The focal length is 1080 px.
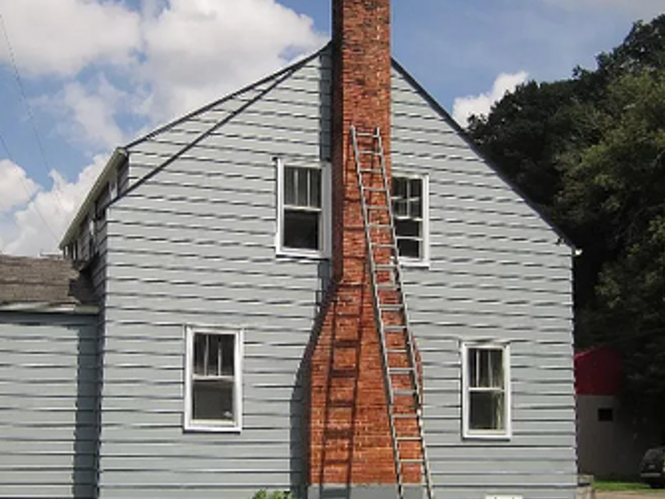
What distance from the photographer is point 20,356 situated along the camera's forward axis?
584 inches

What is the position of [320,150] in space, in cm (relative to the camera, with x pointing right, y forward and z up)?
(-19, 1632, 149)

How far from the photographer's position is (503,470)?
16.5m

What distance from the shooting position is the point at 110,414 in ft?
47.6

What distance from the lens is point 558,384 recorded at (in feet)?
56.0

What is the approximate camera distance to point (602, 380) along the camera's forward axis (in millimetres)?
49213

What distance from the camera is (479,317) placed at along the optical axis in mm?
16749

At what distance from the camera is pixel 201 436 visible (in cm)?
1498

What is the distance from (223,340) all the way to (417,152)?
4.23 metres

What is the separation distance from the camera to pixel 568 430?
17041 mm

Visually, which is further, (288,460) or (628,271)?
(628,271)

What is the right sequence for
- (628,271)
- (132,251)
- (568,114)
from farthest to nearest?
1. (568,114)
2. (628,271)
3. (132,251)

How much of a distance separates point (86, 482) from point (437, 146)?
24.0ft

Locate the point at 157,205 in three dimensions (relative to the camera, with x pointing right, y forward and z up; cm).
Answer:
(-248, 1526, 62)

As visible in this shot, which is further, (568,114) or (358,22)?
(568,114)

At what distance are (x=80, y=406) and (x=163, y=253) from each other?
246 centimetres

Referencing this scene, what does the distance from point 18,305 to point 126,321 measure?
5.02 feet

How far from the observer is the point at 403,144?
16.7 m

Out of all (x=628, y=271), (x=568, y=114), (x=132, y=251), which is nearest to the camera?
(x=132, y=251)

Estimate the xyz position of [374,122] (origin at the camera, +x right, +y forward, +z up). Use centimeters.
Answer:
(61, 1615, 187)

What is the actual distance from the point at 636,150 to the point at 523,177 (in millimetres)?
22497

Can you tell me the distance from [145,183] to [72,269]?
2076 mm

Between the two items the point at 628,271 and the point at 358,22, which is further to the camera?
the point at 628,271
